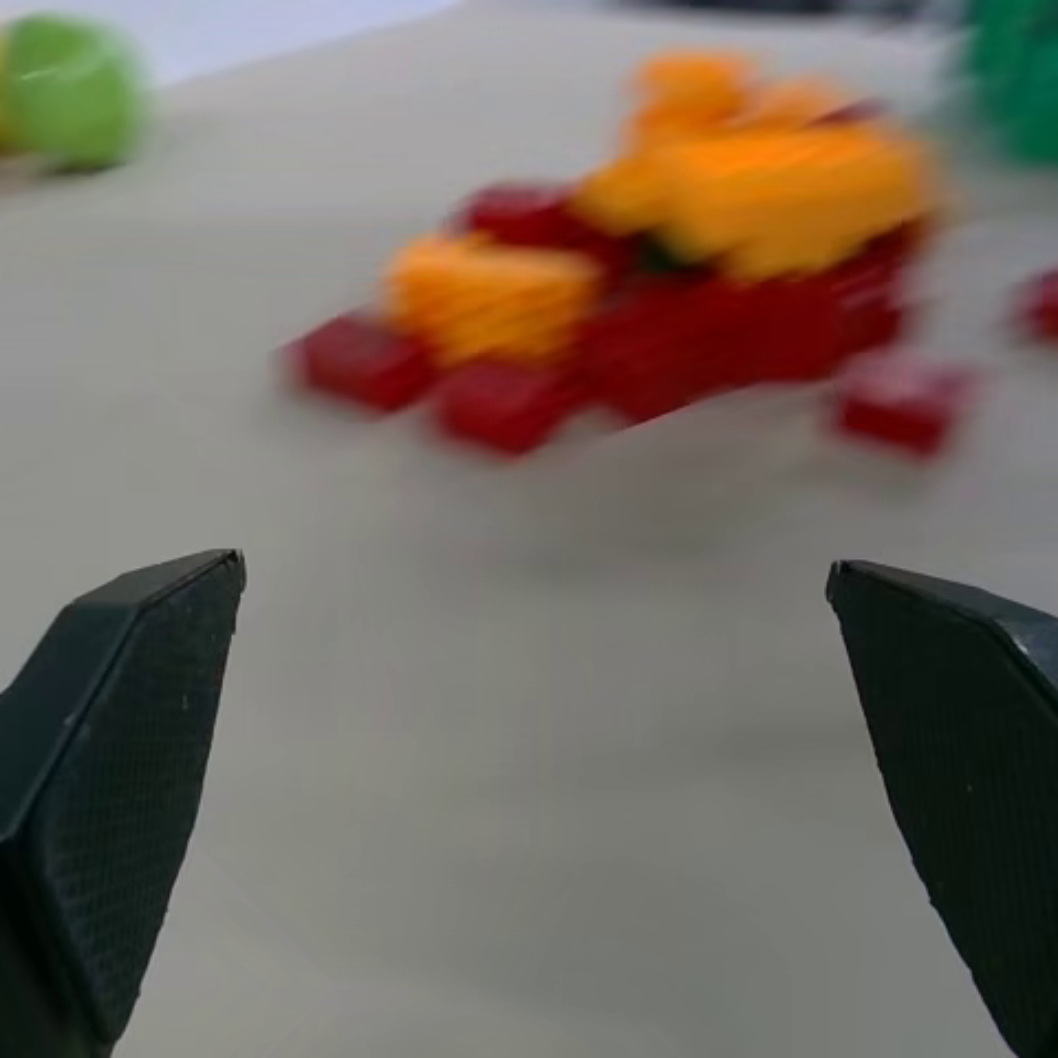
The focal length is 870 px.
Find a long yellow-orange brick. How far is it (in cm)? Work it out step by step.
Pixel: (481, 298)
Opposite edges: (389, 300), (594, 300)
Apparent size = 594 - 389 = 205 px
Real size ≈ 6.7 cm
Distance from the camera = focal length * real size / apparent size = 870 * 6.7 / 205 = 28.4 cm
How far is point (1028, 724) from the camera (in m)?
0.067
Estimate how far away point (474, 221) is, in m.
0.318
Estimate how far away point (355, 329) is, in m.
0.286
